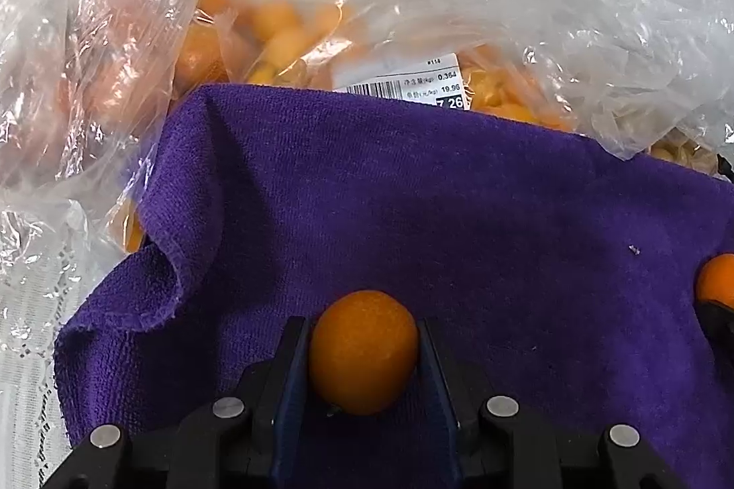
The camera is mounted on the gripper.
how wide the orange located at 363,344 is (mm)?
Approximately 29 millimetres.
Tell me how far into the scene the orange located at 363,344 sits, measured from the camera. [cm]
10 centimetres, roughly.
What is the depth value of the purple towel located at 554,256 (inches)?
Depth: 7 inches.
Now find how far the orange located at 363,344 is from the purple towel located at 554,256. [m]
The distance is about 0.11 metres.
